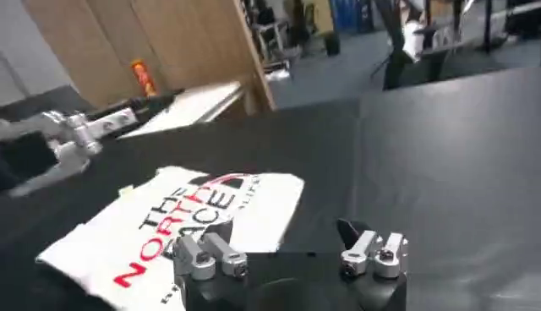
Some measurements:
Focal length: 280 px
What's the as-the-crow-flies distance from the spot at pixel x=128, y=166 to the spot at pixel x=284, y=95?
1) 332.7 cm
2) 235.2 cm
1) 332.7 cm
Please report the distance between the lens and the spot at pixel x=128, y=166.
1) 32.5 cm
2) 65.0 cm
2) 65.0 cm
Compute the depth of the spot at pixel x=293, y=83 in camera coordinates.
1) 42.2 cm
2) 427.7 cm
3) 91.3 cm
4) 197.6 cm
2) 427.7 cm
Compute the depth of the spot at pixel x=162, y=73 in camera coordinates.
1) 68.7 cm
2) 160.4 cm
3) 44.9 cm
4) 104.9 cm
2) 160.4 cm
Nearer to camera: the spot at pixel x=60, y=227, or the spot at pixel x=25, y=216?
1) the spot at pixel x=60, y=227
2) the spot at pixel x=25, y=216
1) the spot at pixel x=60, y=227
In the actual world, the spot at pixel x=25, y=216 is how far from the spot at pixel x=259, y=183?
1) 30.6 cm
2) 51.8 cm
2) 51.8 cm
In terms of distance to the camera, which is greater: the spot at pixel x=259, y=183 or the spot at pixel x=284, y=95?
1) the spot at pixel x=284, y=95
2) the spot at pixel x=259, y=183
1) the spot at pixel x=284, y=95
